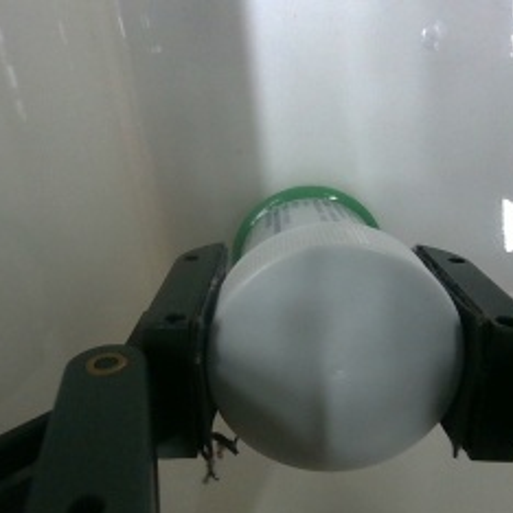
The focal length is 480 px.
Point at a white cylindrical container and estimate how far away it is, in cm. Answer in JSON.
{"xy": [334, 358], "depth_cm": 7.9}
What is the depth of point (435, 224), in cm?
13.2
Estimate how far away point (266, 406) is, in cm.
8.1
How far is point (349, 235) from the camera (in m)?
0.08
